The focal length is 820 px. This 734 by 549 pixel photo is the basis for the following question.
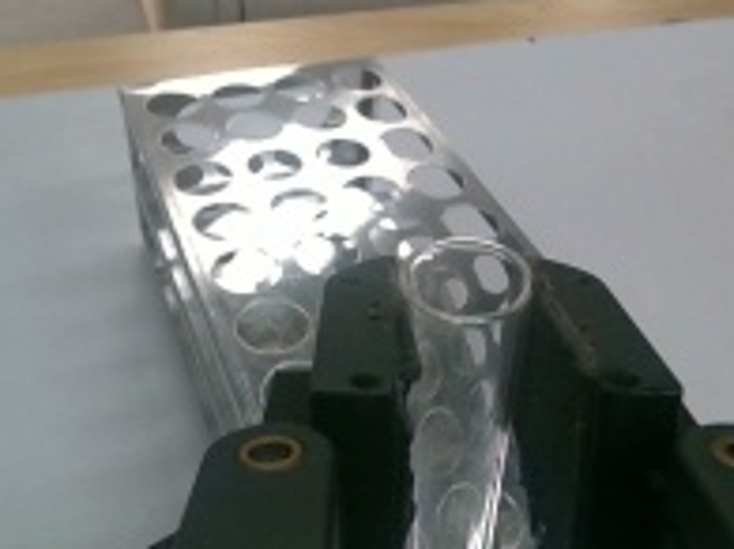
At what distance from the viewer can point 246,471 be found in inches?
2.81

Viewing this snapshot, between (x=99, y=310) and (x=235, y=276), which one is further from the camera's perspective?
(x=99, y=310)

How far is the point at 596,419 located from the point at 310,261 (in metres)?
0.159

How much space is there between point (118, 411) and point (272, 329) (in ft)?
0.318

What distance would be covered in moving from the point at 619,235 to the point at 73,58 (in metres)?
0.336

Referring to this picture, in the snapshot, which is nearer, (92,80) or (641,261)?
(641,261)

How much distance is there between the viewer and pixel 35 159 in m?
0.387

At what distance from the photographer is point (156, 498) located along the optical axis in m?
0.256

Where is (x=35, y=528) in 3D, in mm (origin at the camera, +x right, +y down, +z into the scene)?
(-101, 77, 245)

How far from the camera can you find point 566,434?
86 mm

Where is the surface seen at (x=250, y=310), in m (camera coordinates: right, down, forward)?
(-0.031, 0.010, 0.218)

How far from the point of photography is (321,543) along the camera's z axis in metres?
0.063

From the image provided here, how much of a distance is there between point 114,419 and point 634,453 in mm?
229

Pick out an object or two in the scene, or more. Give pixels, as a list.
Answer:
- clear glass test tube [453, 430]

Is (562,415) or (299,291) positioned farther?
(299,291)

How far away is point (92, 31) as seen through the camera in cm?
190.0

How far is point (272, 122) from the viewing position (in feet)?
0.941

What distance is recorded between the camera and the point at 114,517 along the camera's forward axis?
24.9cm
